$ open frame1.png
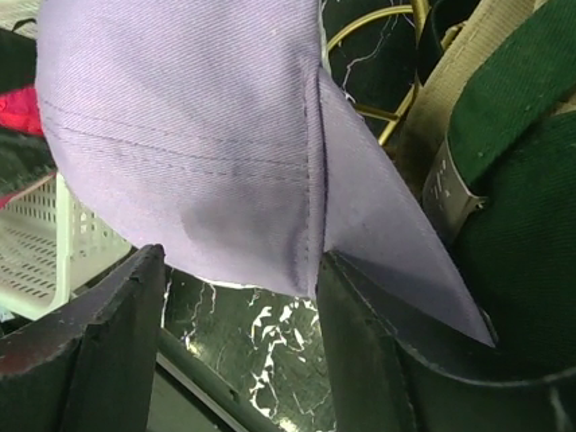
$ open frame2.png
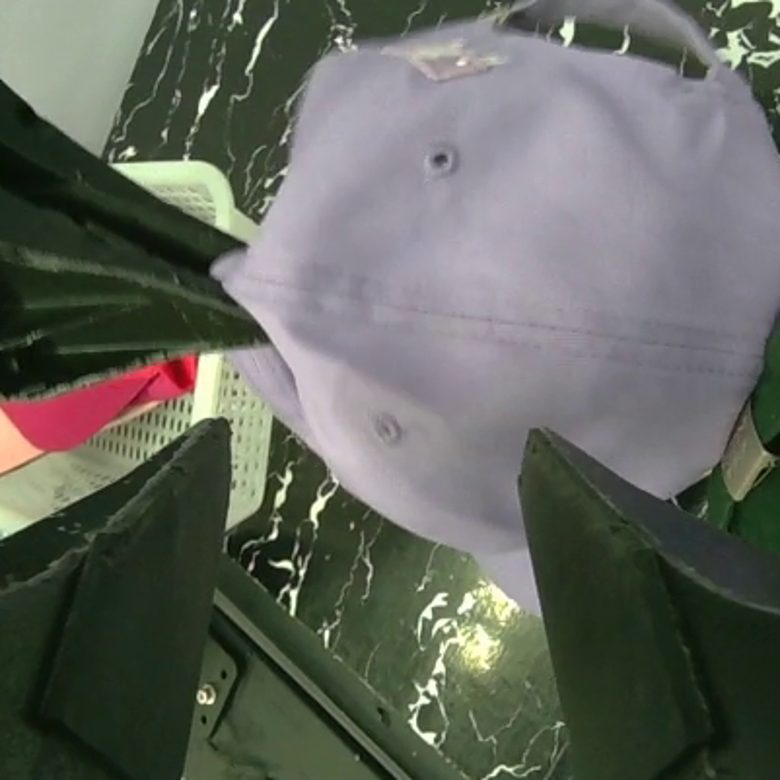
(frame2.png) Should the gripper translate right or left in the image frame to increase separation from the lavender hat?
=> left
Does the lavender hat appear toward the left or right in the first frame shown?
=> left
